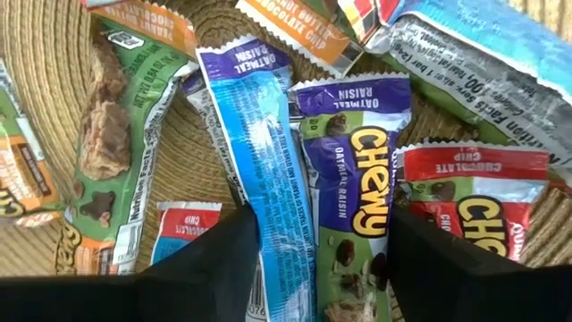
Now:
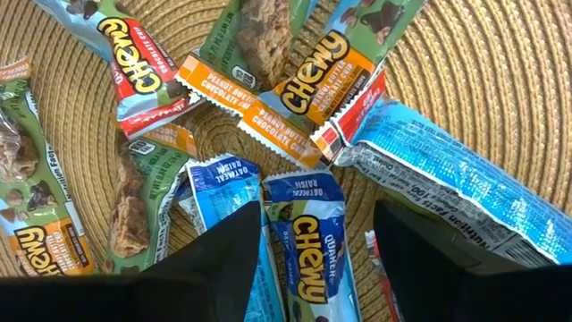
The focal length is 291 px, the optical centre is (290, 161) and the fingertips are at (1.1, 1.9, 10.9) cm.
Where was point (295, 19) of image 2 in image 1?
out of view
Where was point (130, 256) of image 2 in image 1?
[104, 178]
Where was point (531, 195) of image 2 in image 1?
out of view
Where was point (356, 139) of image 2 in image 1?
[397, 14]
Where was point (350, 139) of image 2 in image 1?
[389, 14]
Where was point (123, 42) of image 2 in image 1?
out of view
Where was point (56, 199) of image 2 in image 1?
[3, 110]
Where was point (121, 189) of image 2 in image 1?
[95, 91]
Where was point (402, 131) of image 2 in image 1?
[459, 3]
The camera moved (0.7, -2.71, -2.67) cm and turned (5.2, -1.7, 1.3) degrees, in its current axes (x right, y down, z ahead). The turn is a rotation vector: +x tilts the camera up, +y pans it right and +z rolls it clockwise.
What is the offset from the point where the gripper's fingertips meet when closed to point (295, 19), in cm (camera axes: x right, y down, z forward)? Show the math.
Same point in image 1: out of view, so can't triangulate
Estimated depth ≈ 12.7 cm
Right of the camera = (x − centre x) × depth ÷ focal length = (295 − 290) × 12.7 ÷ 291 = 0.2 cm
Down from the camera = (y − centre y) × depth ÷ focal length = (19 − 161) × 12.7 ÷ 291 = -6.2 cm
From the fingertips = (right, down, depth) − fingertips = (0.2, -6.2, 12.7) − (1.1, 1.9, 10.9) = (-0.9, -8.1, 1.8) cm
Between the fingers? no
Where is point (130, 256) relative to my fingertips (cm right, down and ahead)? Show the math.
Same point in image 1: (104, 178)
Lens distortion: small
Corrected for the turn = (104, 178) rotated by (-5.2, 1.7, -1.3) degrees = (115, 208)
Disparity in y = 208 − 256 = -48 px
Pixels from centre = 208 − 161 = 47 px
Depth = (focal length × move down − pixels from centre × move ahead) ÷ disparity = (291 × (-2.71) − 47 × (-2.67)) ÷ (-48) = (-788.61 − (-125.49)) ÷ (-48) = -663.12 ÷ (-48) = 13.8 cm
Right of the camera = (x − centre x) × depth ÷ focal length = (130 − 290) × 13.8 ÷ 291 = -7.6 cm
Down from the camera = (y − centre y) × depth ÷ focal length = (256 − 161) × 13.8 ÷ 291 = 4.5 cm
From the fingertips = (right, down, depth) − fingertips = (-7.6, 4.5, 13.8) − (1.1, 1.9, 10.9) = (-8.7, 2.6, 2.9) cm
Between the fingers? no
